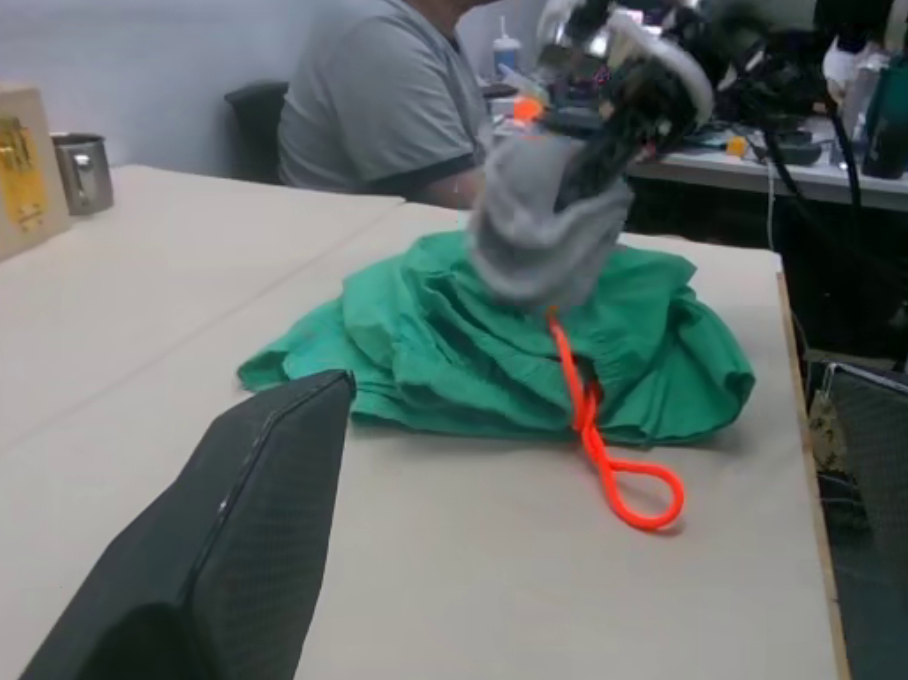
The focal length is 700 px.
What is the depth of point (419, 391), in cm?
36.0
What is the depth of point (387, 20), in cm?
86.6
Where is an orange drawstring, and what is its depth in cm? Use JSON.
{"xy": [587, 396], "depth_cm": 36.7}
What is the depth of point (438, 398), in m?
0.361
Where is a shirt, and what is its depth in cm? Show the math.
Pixel: (385, 105)
Opposite edges: (292, 80), (481, 95)
Span in the image = √((481 - 292)² + (95 - 80)²) = 190 px
Physical span ≈ 25.1 cm
Depth = focal length × physical span / span in the image = 700 × 25.1 / 190 = 92.5 cm
